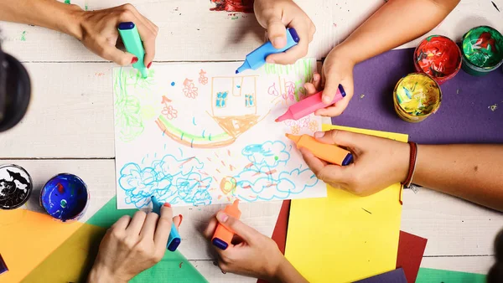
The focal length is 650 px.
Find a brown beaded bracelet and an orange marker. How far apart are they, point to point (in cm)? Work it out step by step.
Brown beaded bracelet: at (411, 168), depth ~ 92.4 cm
Orange marker: at (323, 150), depth ~ 90.9 cm
Offset in the image plane ~ 13.0 cm
Depth offset = 92.4 - 90.9 = 1.5 cm
Total distance = sqrt(offset in the image plane**2 + depth offset**2) = sqrt(13.0**2 + 1.5**2) = 13.1 cm
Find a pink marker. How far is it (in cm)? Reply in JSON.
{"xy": [309, 105], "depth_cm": 90.3}
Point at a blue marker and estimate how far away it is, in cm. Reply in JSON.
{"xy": [267, 51], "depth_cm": 87.9}
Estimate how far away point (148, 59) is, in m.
0.916
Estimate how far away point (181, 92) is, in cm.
94.4
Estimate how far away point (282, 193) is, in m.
0.941
